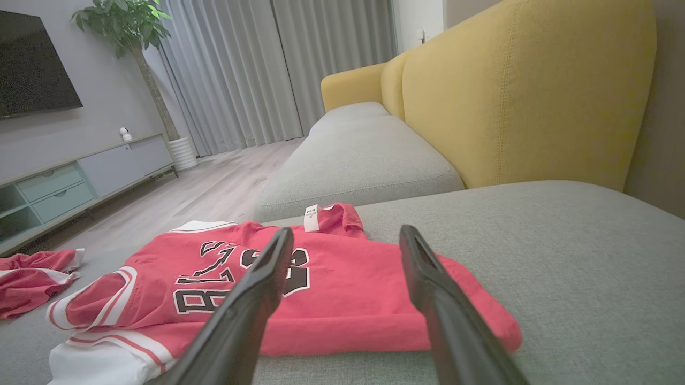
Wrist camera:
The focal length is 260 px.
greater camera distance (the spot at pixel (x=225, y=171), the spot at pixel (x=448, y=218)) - the spot at pixel (x=225, y=171)
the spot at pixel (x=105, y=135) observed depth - 2.51 meters
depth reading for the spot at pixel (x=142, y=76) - 3.01 meters
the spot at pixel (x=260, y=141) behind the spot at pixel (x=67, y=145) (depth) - 1.70 meters
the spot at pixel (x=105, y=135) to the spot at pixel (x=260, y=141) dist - 1.76 meters
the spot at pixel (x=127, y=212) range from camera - 2.10 meters
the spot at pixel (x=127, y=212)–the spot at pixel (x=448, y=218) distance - 2.56 meters
